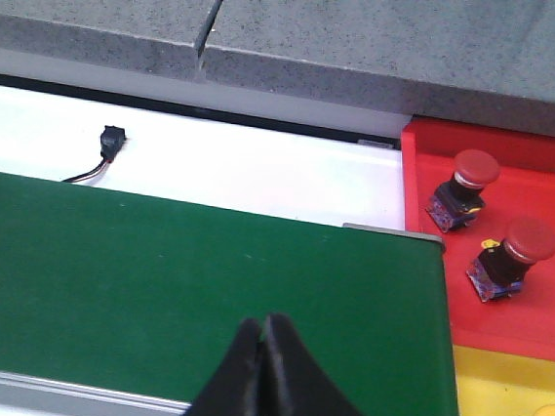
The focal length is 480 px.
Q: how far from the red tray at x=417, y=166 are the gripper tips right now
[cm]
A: Approx. 43.4 cm
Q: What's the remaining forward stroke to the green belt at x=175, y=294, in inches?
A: Approx. 7.4 in
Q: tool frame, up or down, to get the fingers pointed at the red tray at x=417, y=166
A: Down
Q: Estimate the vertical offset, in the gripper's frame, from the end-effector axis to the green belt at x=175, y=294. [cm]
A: Down by 8.7 cm
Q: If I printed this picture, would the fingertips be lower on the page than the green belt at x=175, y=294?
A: Yes
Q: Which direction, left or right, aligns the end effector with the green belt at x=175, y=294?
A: Left
